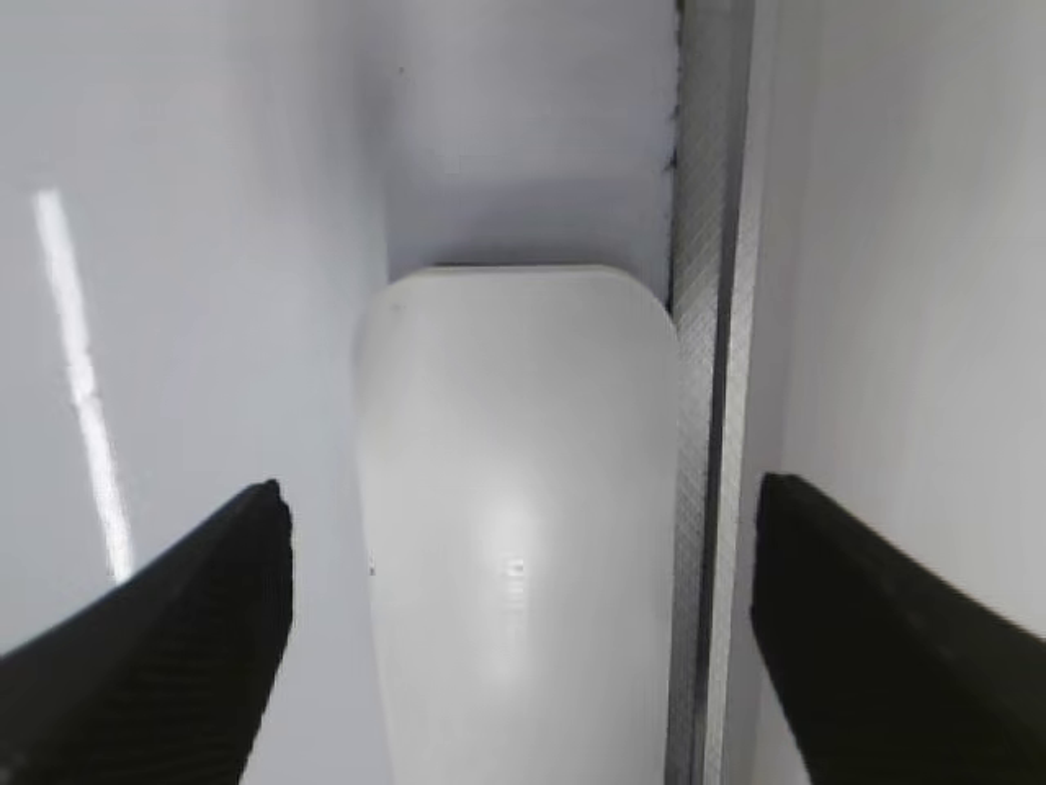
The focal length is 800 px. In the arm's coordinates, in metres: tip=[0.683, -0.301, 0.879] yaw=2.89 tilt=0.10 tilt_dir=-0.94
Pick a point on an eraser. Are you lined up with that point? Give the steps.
Eraser: pixel (515, 538)
Where the gripper would land: (535, 382)
Gap right in the image: about -0.004 m
Gap up in the image: about -0.040 m
Image right, in the arm's axes = (cos(yaw), sin(yaw)) = (cos(2.89), sin(2.89)) = (-0.969, 0.249)
Image up, in the arm's axes = (-sin(yaw), cos(yaw)) = (-0.249, -0.969)
Move = gap right * image right + gap up * image up = -0.004 * (-0.969, 0.249) + (-0.040) * (-0.249, -0.969) = (0.014, 0.038) m
New position = tip + move = (0.683, -0.301) + (0.014, 0.038) = (0.697, -0.263) m
Length of the move = sqrt(0.014^2 + 0.038^2) = 0.040 m
Lined up (within 0.02 m)? 0.040 >= 0.02, so no
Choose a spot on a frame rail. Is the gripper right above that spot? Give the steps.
Frame rail: pixel (711, 329)
Where the gripper would land: (535, 382)
Gap right in the image: about 0.038 m
Gap up in the image: about 0.012 m
Image right, in the arm's axes = (cos(yaw), sin(yaw)) = (cos(2.89), sin(2.89)) = (-0.969, 0.249)
Image up, in the arm's axes = (-sin(yaw), cos(yaw)) = (-0.249, -0.969)
Move = gap right * image right + gap up * image up = 0.038 * (-0.969, 0.249) + 0.012 * (-0.249, -0.969) = (-0.040, -0.002) m
New position = tip + move = (0.683, -0.301) + (-0.040, -0.002) = (0.643, -0.303) m
Length of the move = sqrt((-0.040)^2 + (-0.002)^2) = 0.040 m
Lined up (within 0.02 m)? 0.040 >= 0.02, so no
